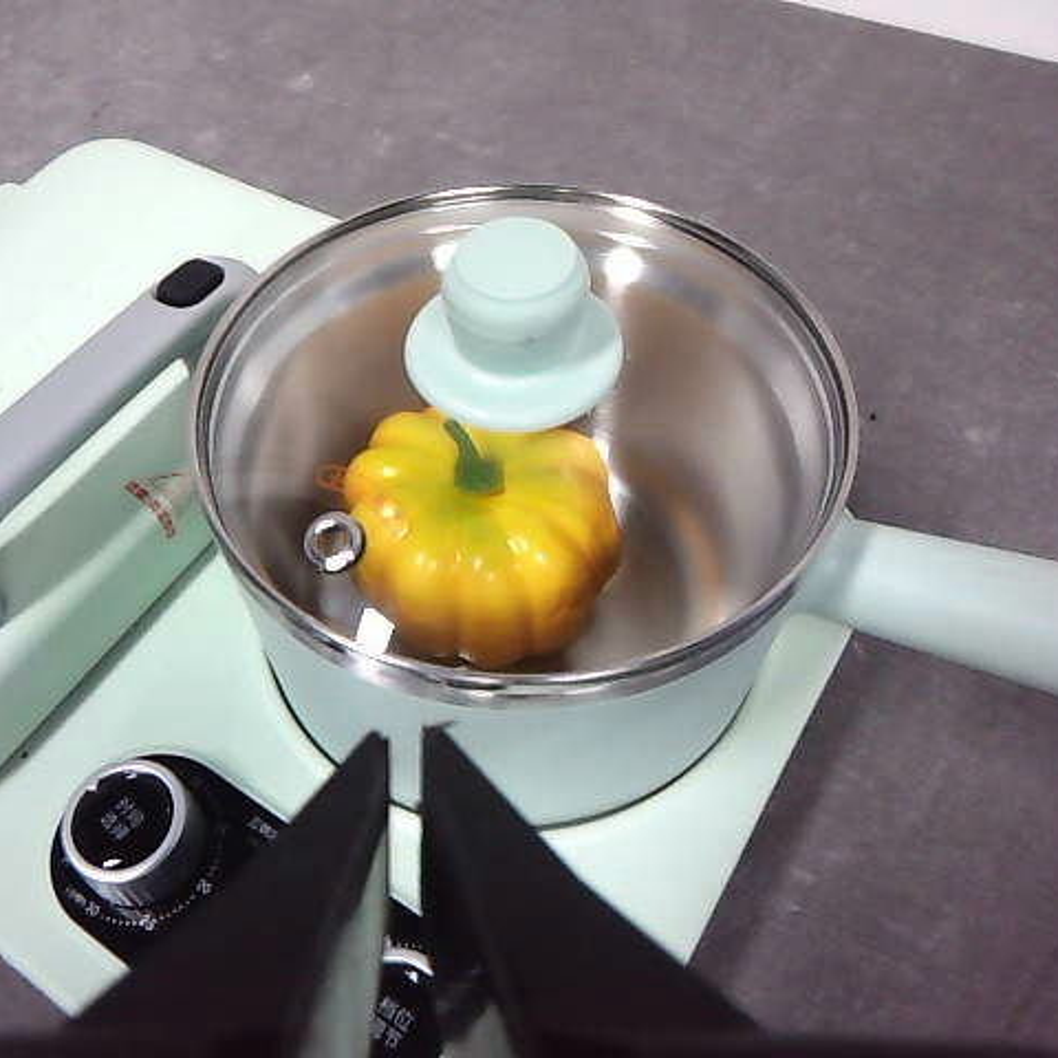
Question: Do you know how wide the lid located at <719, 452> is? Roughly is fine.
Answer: roughly 152 mm

